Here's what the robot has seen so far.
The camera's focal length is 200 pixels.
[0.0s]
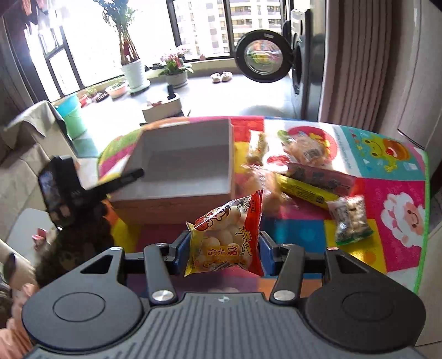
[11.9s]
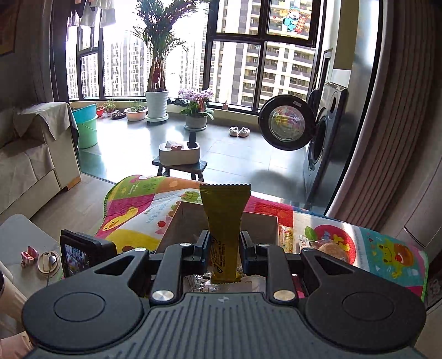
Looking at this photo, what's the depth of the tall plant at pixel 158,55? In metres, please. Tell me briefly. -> 2.09m from the camera.
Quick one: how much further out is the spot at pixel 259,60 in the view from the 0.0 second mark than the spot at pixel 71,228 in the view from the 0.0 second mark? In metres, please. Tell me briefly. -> by 1.31m
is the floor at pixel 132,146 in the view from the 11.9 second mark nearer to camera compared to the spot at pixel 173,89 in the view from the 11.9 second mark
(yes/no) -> Yes
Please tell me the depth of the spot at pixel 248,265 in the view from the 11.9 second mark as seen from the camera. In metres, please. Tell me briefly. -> 0.09m or so.
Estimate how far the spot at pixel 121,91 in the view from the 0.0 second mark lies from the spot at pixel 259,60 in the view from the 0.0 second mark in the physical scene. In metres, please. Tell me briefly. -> The distance is about 1.90m.
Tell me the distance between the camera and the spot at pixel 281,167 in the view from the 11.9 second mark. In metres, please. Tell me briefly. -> Roughly 1.84m from the viewpoint.
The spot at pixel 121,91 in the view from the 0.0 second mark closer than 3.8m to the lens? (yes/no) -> Yes
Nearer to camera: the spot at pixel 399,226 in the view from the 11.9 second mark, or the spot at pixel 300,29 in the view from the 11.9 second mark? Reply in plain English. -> The spot at pixel 399,226 in the view from the 11.9 second mark, by the look of it.
